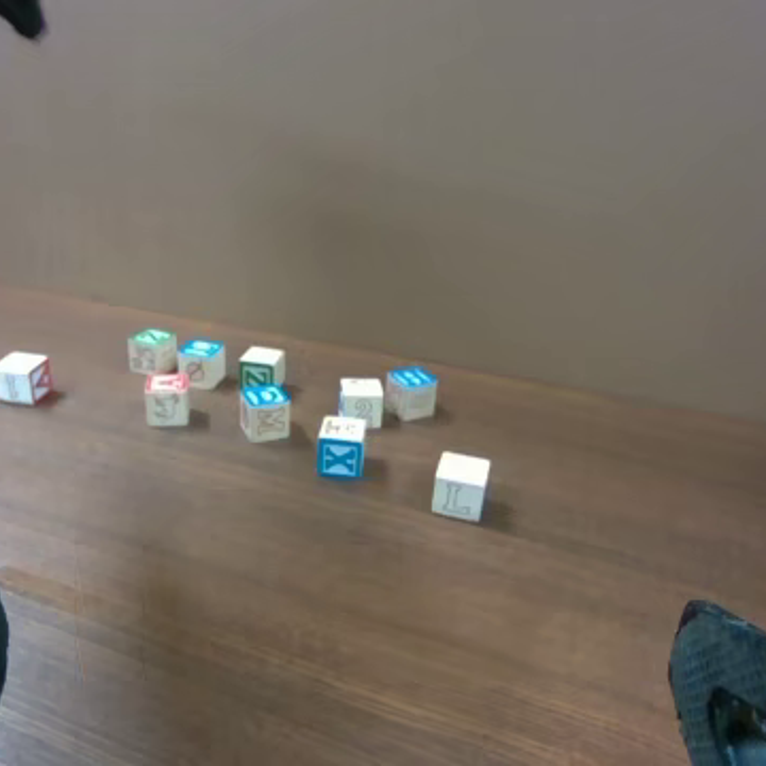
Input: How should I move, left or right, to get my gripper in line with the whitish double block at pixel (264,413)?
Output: Left
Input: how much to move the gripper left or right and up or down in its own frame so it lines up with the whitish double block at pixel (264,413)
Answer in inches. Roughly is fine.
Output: 2 inches to the left / 6 inches down
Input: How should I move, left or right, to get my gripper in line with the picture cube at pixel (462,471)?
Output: Right
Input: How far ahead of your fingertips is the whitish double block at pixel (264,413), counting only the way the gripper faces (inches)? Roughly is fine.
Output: 14 inches
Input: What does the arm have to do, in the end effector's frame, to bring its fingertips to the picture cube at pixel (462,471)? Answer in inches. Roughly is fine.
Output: 3 inches to the right / 6 inches down / 12 inches forward
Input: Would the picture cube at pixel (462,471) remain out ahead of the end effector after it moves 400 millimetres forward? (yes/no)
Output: No
